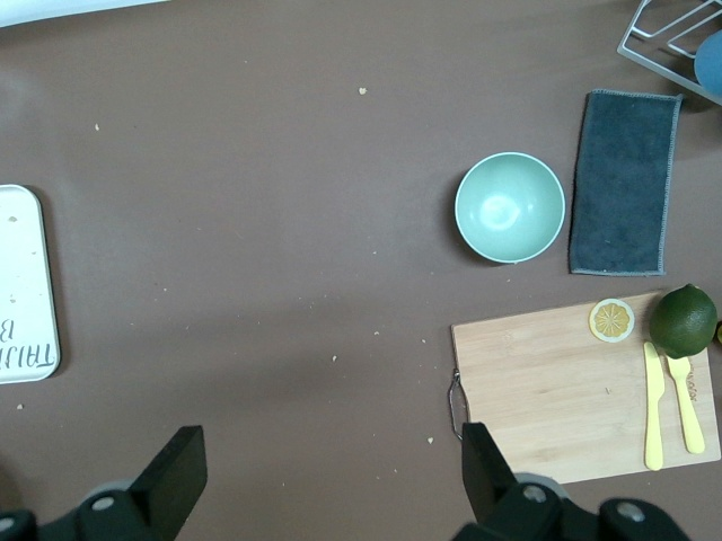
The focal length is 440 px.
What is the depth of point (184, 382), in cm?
59.6
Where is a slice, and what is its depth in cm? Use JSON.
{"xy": [610, 316], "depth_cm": 56.8}
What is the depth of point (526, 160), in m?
0.53
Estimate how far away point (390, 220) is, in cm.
58.2
